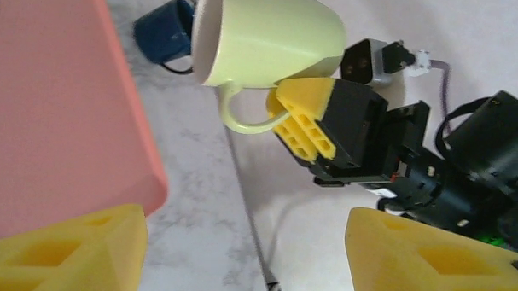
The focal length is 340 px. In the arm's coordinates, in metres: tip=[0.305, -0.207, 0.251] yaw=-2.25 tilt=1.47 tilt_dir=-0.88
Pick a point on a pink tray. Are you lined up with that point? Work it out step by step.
Pink tray: at (63, 149)
Going straight down, the gripper lands: left of the image
Gap right in the image ≈ 0.065 m
Gap up in the image ≈ 0.174 m
Image right, in the arm's axes = (cos(yaw), sin(yaw)) = (cos(-2.25), sin(-2.25)) = (-0.628, -0.778)
Image up, in the arm's axes = (-sin(yaw), cos(yaw)) = (0.778, -0.628)
Move = gap right * image right + gap up * image up = 0.065 * (-0.628, -0.778) + 0.174 * (0.778, -0.628) = (0.095, -0.160) m
New position = tip + move = (0.305, -0.207) + (0.095, -0.160) = (0.400, -0.367) m
Length of the move = sqrt(0.095^2 + (-0.160)^2) = 0.186 m
Lined up (within 0.02 m)? 0.186 >= 0.02, so no
